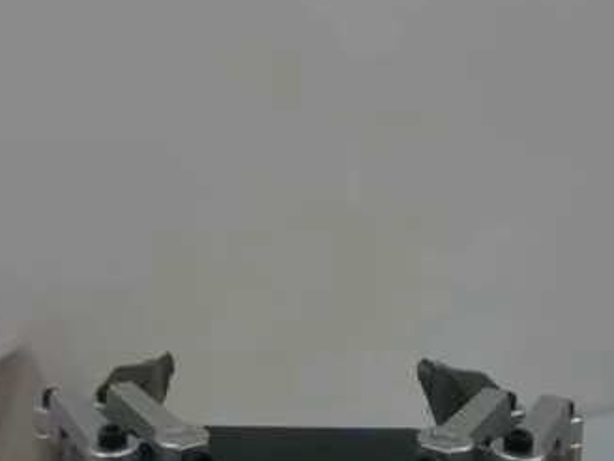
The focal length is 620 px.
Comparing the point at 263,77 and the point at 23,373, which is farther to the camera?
the point at 23,373

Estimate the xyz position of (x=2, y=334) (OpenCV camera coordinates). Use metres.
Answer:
(-0.371, 0.126, 0.731)

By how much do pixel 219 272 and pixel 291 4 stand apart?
0.305 metres

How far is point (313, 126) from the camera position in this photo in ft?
2.207

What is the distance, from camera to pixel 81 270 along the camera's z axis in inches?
28.06

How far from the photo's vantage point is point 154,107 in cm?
68.3

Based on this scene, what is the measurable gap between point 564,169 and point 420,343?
0.790 feet

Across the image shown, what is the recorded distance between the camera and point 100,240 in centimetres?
70.6

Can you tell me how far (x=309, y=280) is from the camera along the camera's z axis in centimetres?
69.3

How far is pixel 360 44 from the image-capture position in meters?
0.659

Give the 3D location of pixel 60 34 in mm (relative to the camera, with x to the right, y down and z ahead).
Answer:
(-281, -223, 681)

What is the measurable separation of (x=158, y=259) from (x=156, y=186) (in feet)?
0.276

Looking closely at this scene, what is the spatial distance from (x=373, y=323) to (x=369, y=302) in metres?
0.024

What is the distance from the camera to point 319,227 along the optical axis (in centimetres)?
68.5

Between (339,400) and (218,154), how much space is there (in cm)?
30.9

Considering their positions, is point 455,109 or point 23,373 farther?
point 23,373

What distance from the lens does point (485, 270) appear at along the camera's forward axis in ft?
2.223

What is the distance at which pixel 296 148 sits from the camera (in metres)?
0.677

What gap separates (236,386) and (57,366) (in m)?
0.222

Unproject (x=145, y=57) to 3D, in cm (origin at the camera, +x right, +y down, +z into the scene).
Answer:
(-18.2, -19.4, 67.7)
